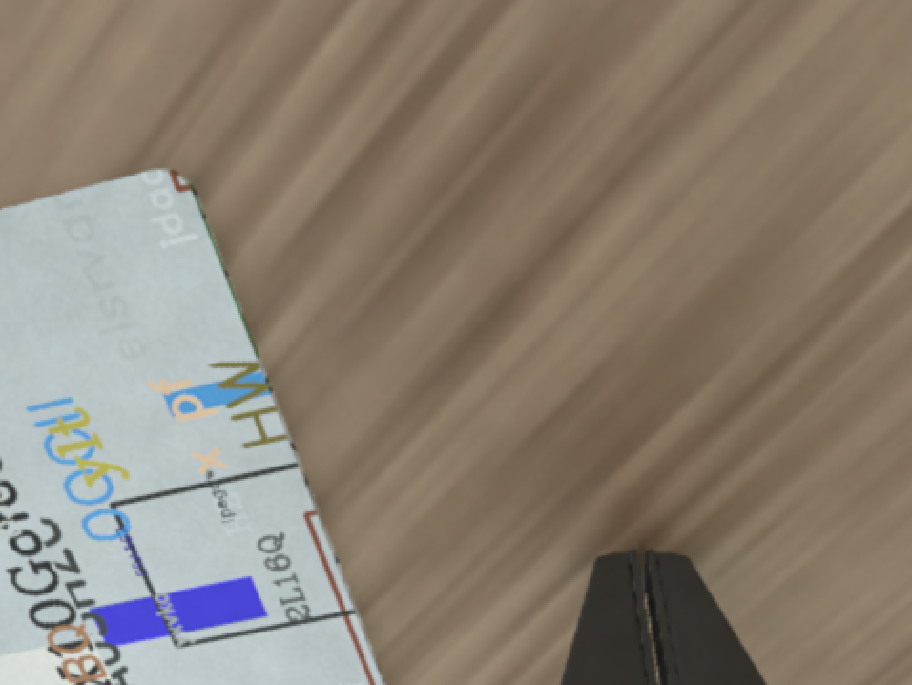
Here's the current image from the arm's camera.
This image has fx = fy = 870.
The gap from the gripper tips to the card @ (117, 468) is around 5.9 cm.
